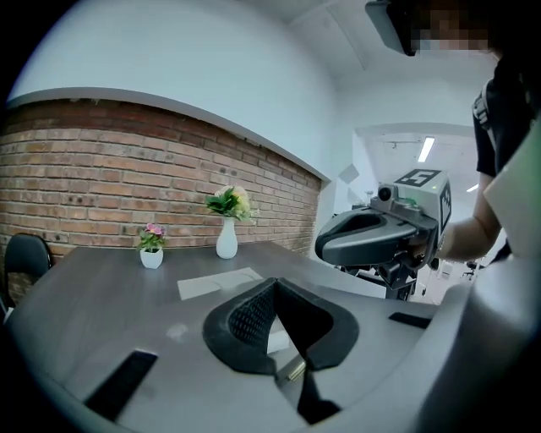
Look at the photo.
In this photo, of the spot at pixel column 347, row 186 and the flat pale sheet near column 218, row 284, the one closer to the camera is the flat pale sheet near column 218, row 284.
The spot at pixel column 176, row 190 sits 54.0 cm from the camera.
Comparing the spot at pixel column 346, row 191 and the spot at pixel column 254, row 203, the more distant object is the spot at pixel column 346, row 191.
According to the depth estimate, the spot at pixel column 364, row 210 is 15.9 cm from the camera.
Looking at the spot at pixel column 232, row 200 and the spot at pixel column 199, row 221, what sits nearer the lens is the spot at pixel column 232, row 200.
